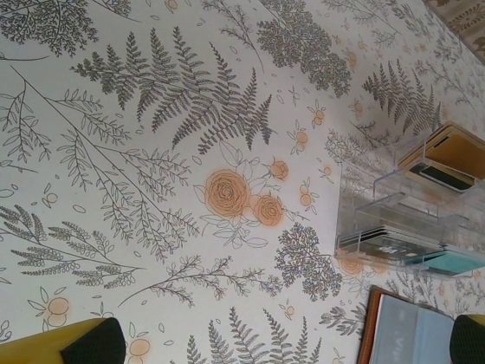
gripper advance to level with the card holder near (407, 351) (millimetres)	187
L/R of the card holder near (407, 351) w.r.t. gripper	right
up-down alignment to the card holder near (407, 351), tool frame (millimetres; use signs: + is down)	222
